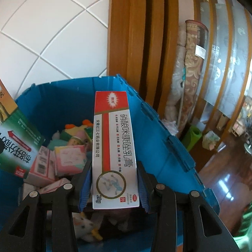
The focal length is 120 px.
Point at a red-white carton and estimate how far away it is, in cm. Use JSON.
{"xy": [113, 149], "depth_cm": 11.0}
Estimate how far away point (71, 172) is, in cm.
26.0
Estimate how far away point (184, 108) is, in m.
0.91
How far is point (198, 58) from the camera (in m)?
0.63
